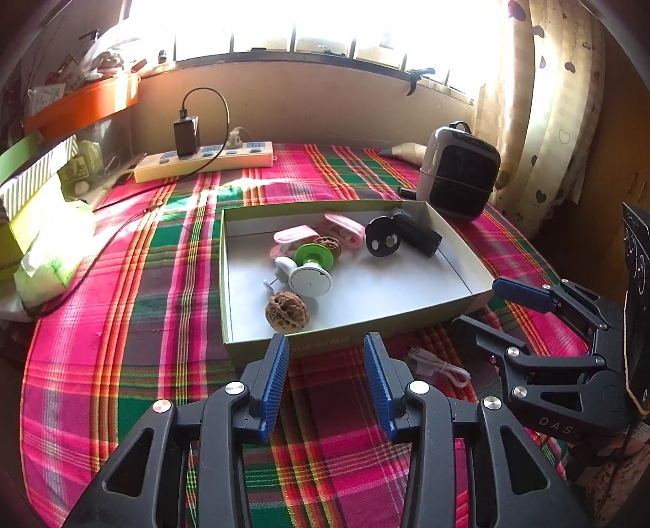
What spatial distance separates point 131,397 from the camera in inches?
4.87

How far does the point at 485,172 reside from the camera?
0.920 ft

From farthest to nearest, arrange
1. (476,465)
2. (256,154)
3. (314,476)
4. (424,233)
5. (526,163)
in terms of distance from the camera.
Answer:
(526,163) > (256,154) > (424,233) > (314,476) > (476,465)

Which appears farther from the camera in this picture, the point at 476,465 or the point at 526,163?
the point at 526,163

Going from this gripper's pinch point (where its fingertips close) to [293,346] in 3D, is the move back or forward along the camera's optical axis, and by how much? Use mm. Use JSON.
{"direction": "forward", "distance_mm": 21}

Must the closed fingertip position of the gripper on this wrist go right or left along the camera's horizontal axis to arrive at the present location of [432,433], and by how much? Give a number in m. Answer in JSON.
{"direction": "right", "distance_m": 0.030}

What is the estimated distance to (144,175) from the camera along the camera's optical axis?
32.5 centimetres

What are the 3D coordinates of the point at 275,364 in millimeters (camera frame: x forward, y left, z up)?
(95, 20, -35)

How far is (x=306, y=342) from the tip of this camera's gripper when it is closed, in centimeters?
2.6

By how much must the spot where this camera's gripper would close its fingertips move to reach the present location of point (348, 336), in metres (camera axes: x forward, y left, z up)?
(0.032, -0.016, -0.005)

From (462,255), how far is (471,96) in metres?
0.646

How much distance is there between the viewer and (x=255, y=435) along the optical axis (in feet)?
0.210

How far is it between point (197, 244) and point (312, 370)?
0.173 m

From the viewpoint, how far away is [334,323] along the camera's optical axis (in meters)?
0.194

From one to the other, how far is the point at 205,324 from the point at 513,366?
20.7 cm

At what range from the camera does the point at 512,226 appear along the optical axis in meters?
0.392

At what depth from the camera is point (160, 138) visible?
437 millimetres

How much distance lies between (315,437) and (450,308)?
143 mm

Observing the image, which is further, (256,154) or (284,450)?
(256,154)

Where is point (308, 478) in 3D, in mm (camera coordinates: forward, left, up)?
(114, 10, -121)

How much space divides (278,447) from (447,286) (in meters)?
0.216

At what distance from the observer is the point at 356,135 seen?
56.4 centimetres

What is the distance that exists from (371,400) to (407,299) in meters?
0.103

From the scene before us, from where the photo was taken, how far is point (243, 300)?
0.195 meters

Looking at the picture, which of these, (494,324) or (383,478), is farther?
(494,324)

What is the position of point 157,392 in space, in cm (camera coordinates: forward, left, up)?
(13.3, 11.7, -8.1)

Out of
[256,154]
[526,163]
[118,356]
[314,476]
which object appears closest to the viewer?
[314,476]
